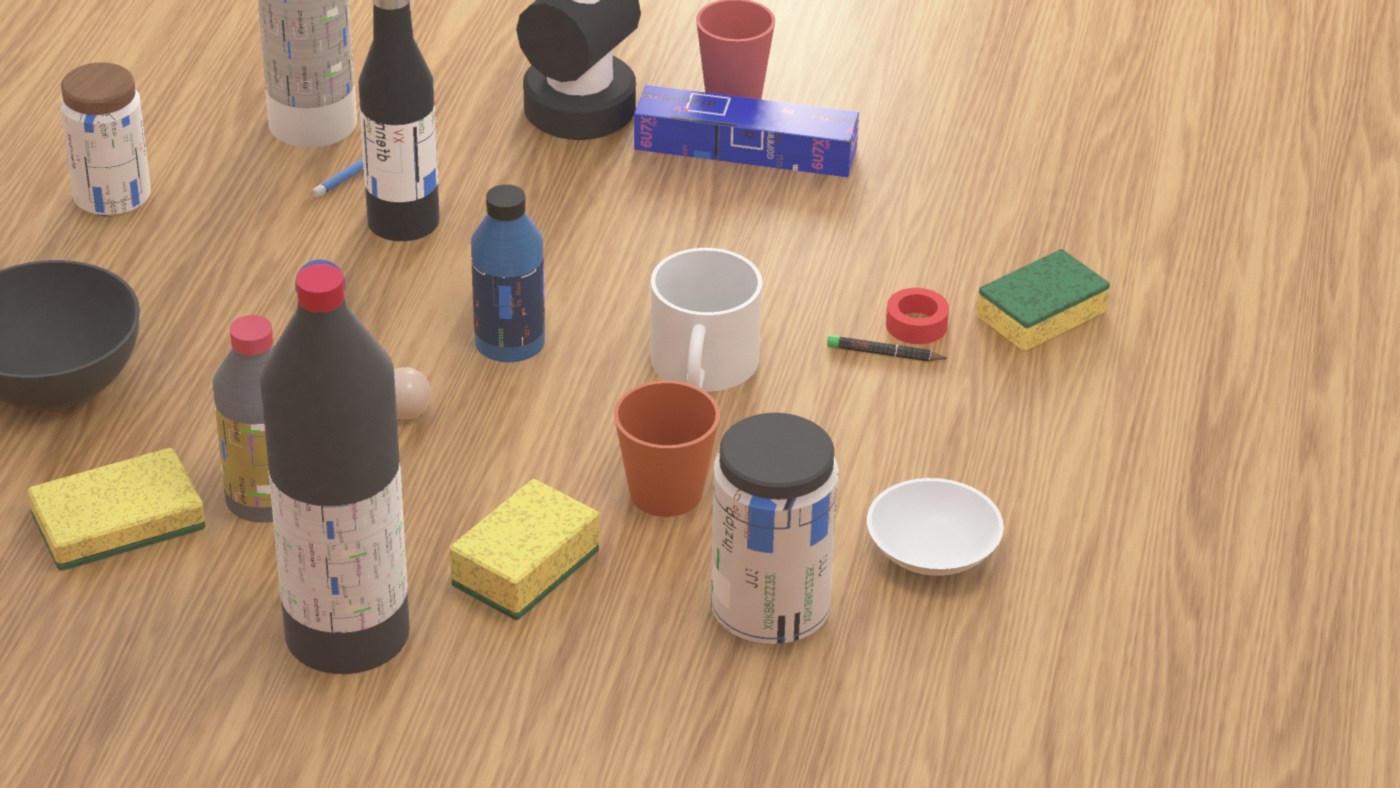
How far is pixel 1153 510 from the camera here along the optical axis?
2.275 meters

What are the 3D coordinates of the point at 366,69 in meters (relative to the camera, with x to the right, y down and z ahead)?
(-0.265, -0.258, 2.437)

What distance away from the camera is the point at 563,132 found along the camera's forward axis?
2.630m

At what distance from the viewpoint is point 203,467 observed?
7.531 feet

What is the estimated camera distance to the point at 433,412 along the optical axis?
2.350 metres

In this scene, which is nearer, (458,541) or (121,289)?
(458,541)

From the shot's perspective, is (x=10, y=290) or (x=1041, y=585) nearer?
(x=1041, y=585)

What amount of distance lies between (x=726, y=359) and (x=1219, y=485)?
0.386 meters

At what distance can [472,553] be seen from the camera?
7.117 feet

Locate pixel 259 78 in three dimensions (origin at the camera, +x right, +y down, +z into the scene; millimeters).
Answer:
(-388, -278, 2703)

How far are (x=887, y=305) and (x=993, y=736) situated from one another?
459mm

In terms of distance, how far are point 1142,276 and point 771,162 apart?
0.334m

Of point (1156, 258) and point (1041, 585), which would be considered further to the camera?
point (1156, 258)

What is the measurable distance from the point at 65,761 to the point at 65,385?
345 millimetres

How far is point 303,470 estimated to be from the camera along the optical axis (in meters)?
2.013

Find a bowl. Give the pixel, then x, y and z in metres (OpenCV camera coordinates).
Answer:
(63, 332), at (-0.498, -0.048, 2.399)

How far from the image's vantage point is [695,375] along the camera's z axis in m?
2.319

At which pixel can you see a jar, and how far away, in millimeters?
(104, 139), 2485 millimeters

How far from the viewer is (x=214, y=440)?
232.0cm
